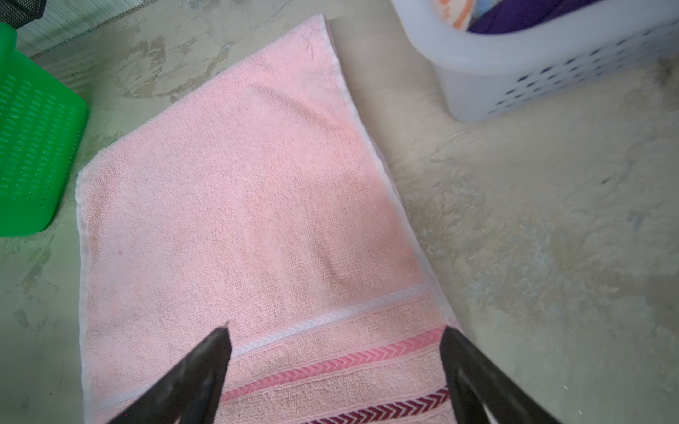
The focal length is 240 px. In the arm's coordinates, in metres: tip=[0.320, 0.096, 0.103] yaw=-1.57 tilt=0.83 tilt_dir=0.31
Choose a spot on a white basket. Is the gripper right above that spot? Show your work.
White basket: at (496, 72)
Going straight down, the gripper lands at: (371, 320)
Error right in the image ~ 0.069 m
Error up in the image ~ 0.091 m
Image right, in the arm's axes = (cos(yaw), sin(yaw)) = (cos(-1.57), sin(-1.57)) = (0.001, -1.000)
Image up, in the arm's axes = (-sin(yaw), cos(yaw)) = (1.000, 0.001)
Move = error right * image right + error up * image up = 0.069 * (0.001, -1.000) + 0.091 * (1.000, 0.001) = (0.091, -0.069) m
Target = tip + move = (0.320, 0.096) + (0.091, -0.069) = (0.411, 0.027) m
Distance to move = sqrt(0.091**2 + (-0.069)**2) = 0.114 m
Lined up (within 0.02 m)? 0.114 >= 0.02, so no
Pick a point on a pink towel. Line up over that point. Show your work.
Pink towel: at (244, 223)
Going straight down, the gripper lands at: (371, 320)
Error right in the image ~ -0.116 m
Error up in the image ~ 0.077 m
Image right, in the arm's axes = (cos(yaw), sin(yaw)) = (cos(-1.57), sin(-1.57)) = (0.001, -1.000)
Image up, in the arm's axes = (-sin(yaw), cos(yaw)) = (1.000, 0.001)
Move = error right * image right + error up * image up = -0.116 * (0.001, -1.000) + 0.077 * (1.000, 0.001) = (0.077, 0.116) m
Target = tip + move = (0.320, 0.096) + (0.077, 0.116) = (0.397, 0.212) m
Distance to move = sqrt(0.077**2 + 0.116**2) = 0.139 m
Lined up already (within 0.02 m)? 0.139 >= 0.02, so no
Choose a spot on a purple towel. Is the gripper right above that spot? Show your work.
Purple towel: at (515, 15)
Going straight down, the gripper lands at: (371, 320)
Error right in the image ~ 0.107 m
Error up in the image ~ 0.171 m
Image right, in the arm's axes = (cos(yaw), sin(yaw)) = (cos(-1.57), sin(-1.57)) = (0.001, -1.000)
Image up, in the arm's axes = (-sin(yaw), cos(yaw)) = (1.000, 0.001)
Move = error right * image right + error up * image up = 0.107 * (0.001, -1.000) + 0.171 * (1.000, 0.001) = (0.171, -0.107) m
Target = tip + move = (0.320, 0.096) + (0.171, -0.107) = (0.491, -0.011) m
Distance to move = sqrt(0.171**2 + (-0.107)**2) = 0.202 m
Lined up (within 0.02 m)? 0.202 >= 0.02, so no
